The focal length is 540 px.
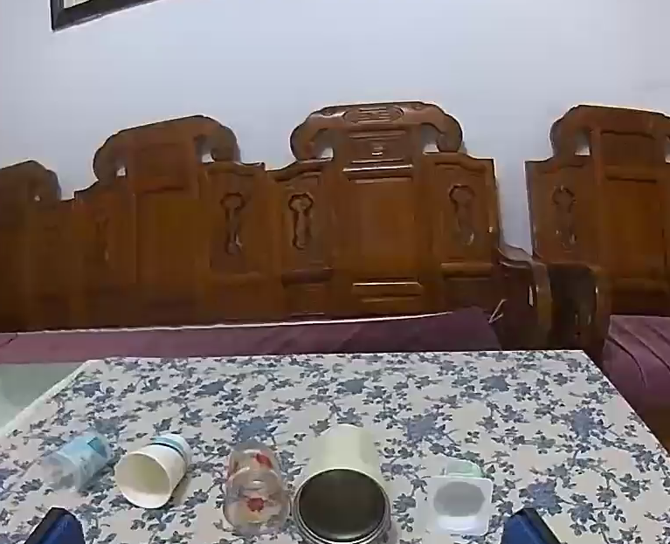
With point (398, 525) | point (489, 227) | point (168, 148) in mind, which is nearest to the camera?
point (398, 525)

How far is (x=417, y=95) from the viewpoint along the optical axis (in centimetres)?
162.4

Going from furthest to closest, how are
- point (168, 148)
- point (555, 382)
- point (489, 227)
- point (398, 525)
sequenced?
point (168, 148)
point (489, 227)
point (555, 382)
point (398, 525)

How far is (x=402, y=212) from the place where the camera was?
5.329ft

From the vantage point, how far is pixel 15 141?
182.1 centimetres

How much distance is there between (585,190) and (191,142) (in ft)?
4.14

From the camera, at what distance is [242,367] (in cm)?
95.0

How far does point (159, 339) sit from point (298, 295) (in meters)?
0.44

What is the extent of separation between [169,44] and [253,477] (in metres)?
1.63

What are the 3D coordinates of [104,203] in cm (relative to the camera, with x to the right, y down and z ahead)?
(-79.8, -26.2, 176.4)

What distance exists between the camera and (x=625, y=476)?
53.3cm

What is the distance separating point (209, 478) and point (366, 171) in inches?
47.68

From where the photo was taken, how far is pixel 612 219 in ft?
5.02

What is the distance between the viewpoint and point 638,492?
0.50 m

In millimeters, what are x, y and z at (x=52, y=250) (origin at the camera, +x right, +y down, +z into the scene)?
(-1028, -114, 1794)

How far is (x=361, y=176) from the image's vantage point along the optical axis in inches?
64.72

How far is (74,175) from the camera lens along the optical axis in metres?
1.81

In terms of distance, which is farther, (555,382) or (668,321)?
(668,321)

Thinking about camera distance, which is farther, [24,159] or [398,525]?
[24,159]

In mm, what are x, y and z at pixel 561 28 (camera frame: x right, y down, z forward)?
(732, -816, 1516)

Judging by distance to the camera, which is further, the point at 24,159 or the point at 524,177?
the point at 24,159

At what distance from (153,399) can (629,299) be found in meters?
1.40

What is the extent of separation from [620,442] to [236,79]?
5.045 ft
